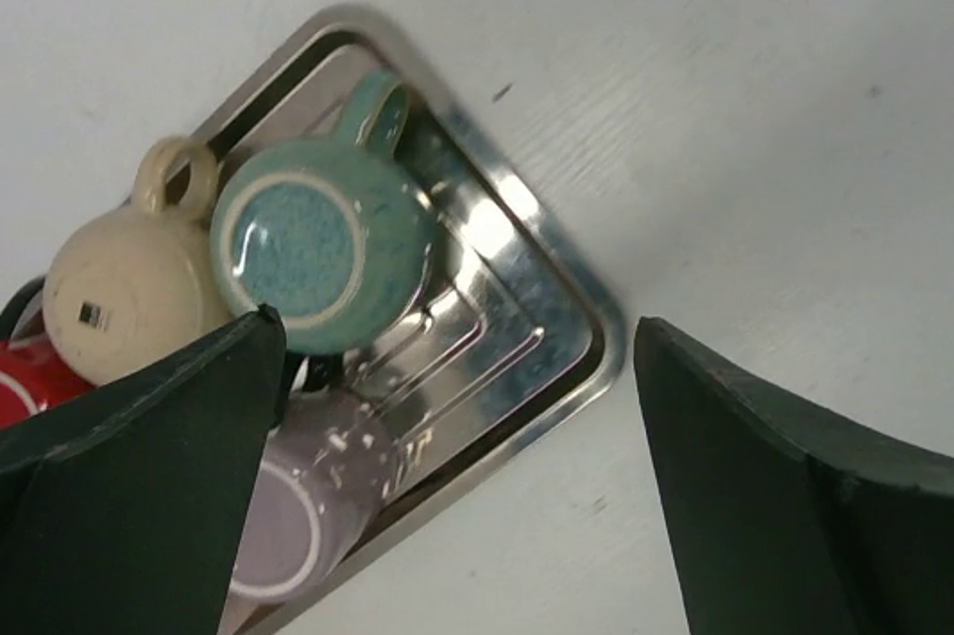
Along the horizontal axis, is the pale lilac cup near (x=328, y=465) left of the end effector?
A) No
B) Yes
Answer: B
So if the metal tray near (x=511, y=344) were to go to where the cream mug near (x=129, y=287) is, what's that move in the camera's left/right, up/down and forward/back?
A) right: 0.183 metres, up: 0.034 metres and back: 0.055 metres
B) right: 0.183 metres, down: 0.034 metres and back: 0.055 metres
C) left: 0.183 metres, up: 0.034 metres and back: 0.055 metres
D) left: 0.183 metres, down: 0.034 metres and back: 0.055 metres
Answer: C
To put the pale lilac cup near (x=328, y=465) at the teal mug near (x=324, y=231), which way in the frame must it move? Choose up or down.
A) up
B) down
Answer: A
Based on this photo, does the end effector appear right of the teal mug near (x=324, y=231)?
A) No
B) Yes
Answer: B
